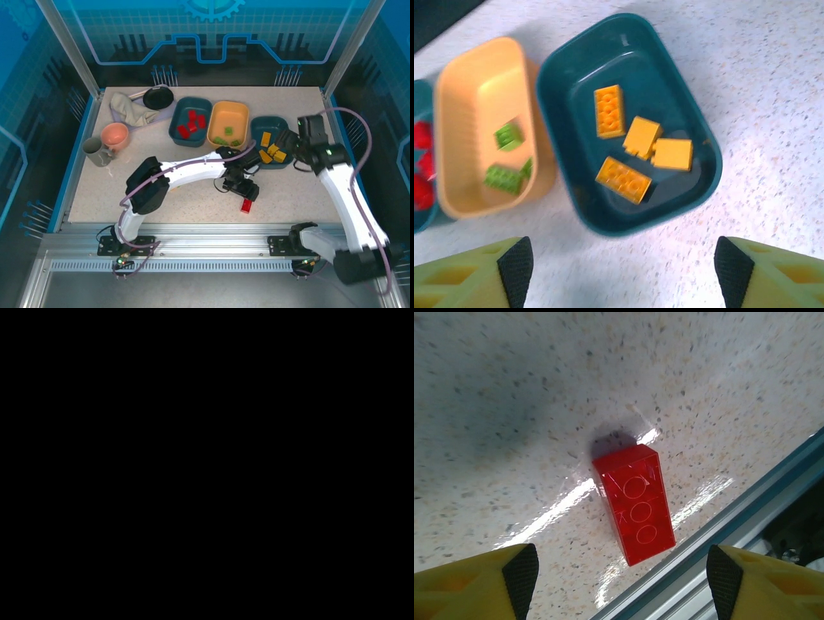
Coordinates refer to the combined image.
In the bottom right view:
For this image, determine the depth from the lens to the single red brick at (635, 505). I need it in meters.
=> Approximately 0.134 meters.
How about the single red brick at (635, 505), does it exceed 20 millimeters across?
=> yes
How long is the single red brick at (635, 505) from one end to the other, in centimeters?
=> 6.8 centimeters or so.
